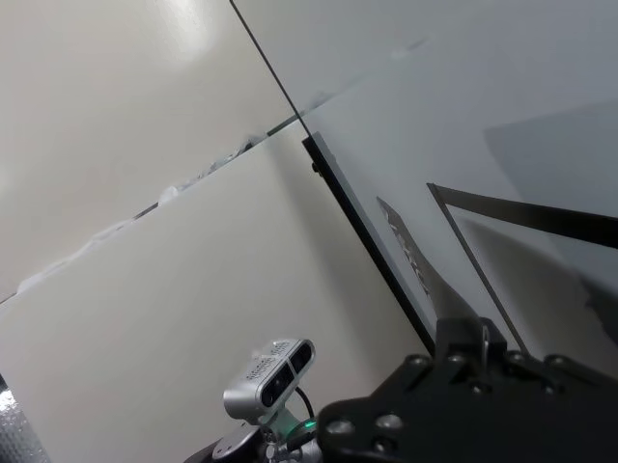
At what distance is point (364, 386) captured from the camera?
3.553 ft

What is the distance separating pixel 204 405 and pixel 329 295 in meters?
0.305

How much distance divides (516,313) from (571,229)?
0.542ft

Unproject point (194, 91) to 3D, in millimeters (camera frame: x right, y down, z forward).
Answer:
(-243, -293, 1159)

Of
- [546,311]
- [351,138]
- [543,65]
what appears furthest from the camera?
[351,138]

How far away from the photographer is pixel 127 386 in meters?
1.070

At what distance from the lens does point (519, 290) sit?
372 millimetres

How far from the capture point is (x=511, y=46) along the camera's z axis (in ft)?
0.713

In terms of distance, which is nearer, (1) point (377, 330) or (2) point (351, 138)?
(2) point (351, 138)

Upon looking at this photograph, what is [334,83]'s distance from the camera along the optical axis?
52.1cm

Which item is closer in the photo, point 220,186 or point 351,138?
point 351,138

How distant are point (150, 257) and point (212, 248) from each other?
11.4 centimetres

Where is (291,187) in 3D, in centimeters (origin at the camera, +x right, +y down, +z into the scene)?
(-4.8, -9.4, 105.8)

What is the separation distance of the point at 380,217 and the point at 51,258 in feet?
2.509

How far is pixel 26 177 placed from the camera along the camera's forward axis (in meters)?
1.166

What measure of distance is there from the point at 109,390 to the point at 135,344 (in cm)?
9.5

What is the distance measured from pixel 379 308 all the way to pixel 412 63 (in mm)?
791

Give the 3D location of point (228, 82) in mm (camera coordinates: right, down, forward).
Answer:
(-176, -310, 1158)

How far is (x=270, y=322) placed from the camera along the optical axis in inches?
42.13

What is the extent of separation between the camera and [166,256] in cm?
106.2

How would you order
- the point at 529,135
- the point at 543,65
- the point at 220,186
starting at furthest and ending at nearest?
the point at 220,186 → the point at 529,135 → the point at 543,65

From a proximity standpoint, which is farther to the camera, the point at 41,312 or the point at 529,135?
the point at 41,312

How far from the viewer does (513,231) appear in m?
0.324
